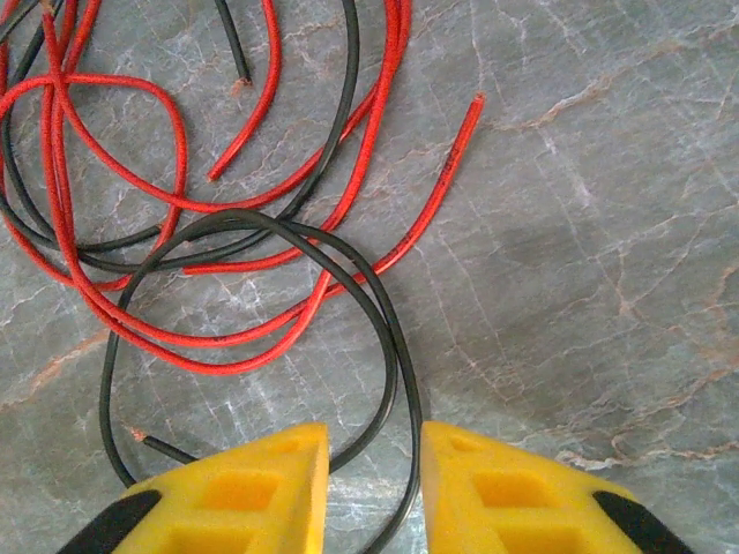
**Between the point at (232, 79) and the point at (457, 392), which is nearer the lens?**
the point at (457, 392)

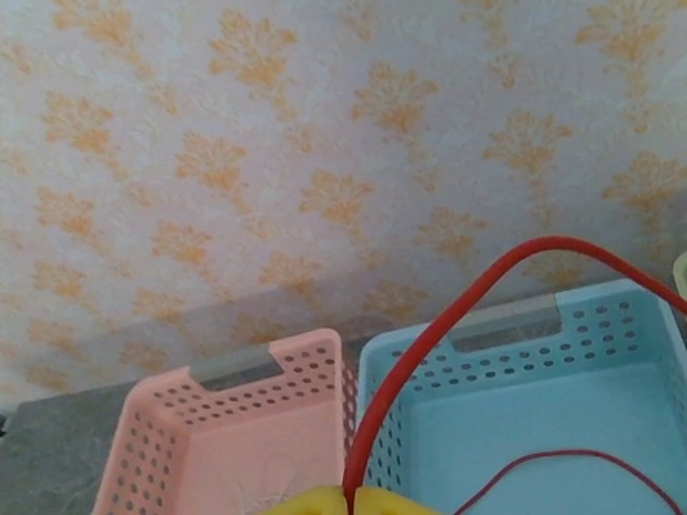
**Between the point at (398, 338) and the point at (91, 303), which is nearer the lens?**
the point at (398, 338)

